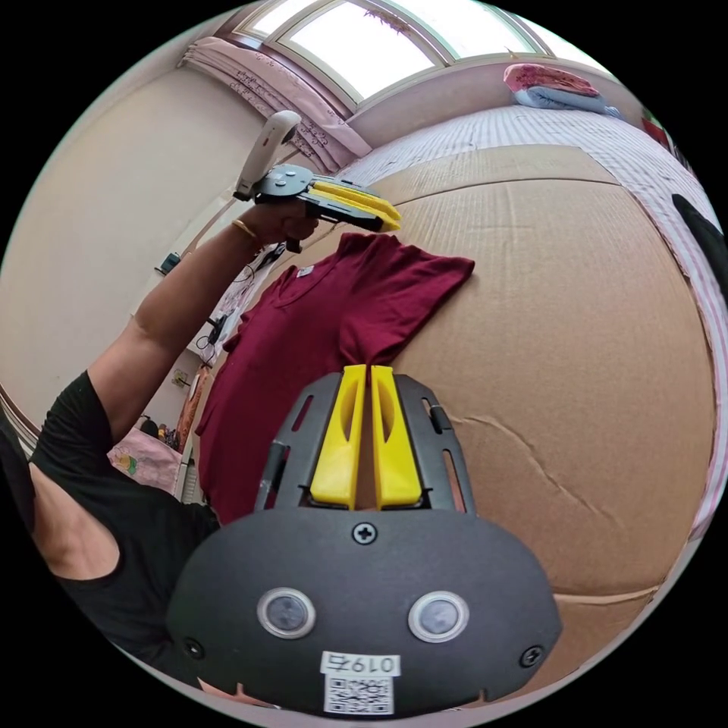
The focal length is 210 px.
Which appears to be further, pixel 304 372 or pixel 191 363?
pixel 191 363

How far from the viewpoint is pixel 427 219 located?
12.66 inches

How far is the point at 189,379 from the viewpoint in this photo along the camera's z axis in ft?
4.414

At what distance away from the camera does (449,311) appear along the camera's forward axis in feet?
0.699

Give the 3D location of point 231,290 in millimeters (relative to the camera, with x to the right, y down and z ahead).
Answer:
(-940, -554, 1310)

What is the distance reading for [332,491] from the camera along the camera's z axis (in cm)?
6.0

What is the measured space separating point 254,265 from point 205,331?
22.81 inches

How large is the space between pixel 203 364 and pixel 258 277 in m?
0.718

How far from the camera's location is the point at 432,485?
0.061 m

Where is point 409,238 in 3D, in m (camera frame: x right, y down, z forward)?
(0.081, -0.224, 0.327)

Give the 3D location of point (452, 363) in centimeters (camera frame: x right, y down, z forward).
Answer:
(8.2, -0.4, 18.6)

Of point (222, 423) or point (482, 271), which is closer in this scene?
point (482, 271)

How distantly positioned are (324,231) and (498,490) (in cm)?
83.2

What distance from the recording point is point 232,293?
1.295 m

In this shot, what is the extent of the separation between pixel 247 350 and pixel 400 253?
441mm

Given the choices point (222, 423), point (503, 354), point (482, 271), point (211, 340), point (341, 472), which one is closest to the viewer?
point (341, 472)

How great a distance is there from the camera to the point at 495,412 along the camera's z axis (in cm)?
14.5

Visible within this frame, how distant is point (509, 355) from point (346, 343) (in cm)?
17.6

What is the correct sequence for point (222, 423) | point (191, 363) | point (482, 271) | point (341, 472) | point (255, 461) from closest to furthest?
1. point (341, 472)
2. point (482, 271)
3. point (255, 461)
4. point (222, 423)
5. point (191, 363)

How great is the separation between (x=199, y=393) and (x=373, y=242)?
1.228 metres

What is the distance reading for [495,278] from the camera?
0.634 feet

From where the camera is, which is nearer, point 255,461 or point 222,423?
point 255,461

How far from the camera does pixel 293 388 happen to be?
0.308m
